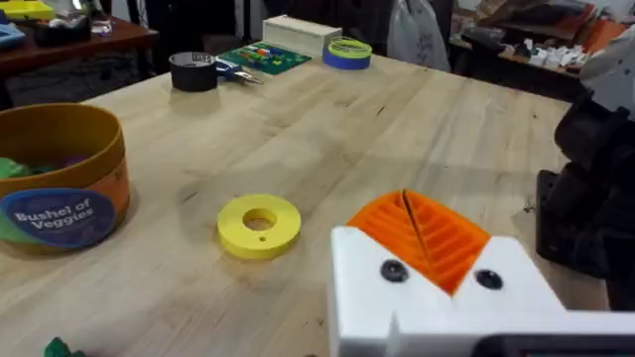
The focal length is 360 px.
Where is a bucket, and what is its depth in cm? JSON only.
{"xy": [63, 203], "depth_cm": 30.6}
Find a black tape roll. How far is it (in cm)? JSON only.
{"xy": [192, 64], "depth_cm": 66.4}
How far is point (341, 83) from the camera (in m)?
0.786
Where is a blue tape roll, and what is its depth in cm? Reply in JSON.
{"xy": [342, 63], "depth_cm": 86.0}
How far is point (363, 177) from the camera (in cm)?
50.1
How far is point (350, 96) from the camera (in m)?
0.729
